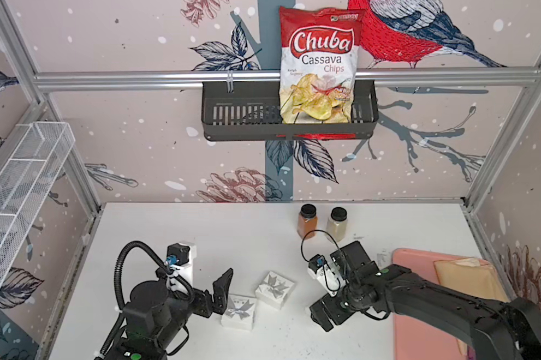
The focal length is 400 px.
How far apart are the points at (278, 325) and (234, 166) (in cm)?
49.1
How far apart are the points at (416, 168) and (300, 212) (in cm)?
39.9
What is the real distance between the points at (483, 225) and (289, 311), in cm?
69.6
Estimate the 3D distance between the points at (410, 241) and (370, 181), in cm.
21.9
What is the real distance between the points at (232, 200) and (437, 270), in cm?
63.2
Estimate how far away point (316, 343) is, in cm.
93.8
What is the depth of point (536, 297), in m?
0.987
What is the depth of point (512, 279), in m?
1.079
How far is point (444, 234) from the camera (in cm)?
115.9
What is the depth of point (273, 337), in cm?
95.7
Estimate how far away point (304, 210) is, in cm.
108.4
